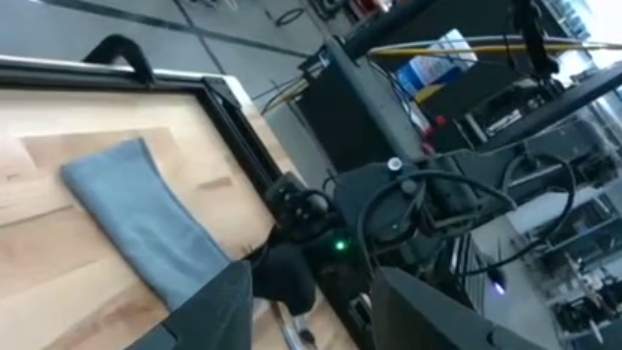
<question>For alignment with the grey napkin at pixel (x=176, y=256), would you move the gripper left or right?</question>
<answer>left</answer>
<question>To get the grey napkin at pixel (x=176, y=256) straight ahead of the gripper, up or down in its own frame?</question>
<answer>down</answer>
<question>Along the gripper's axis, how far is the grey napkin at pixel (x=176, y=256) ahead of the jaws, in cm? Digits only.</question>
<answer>35.7</answer>
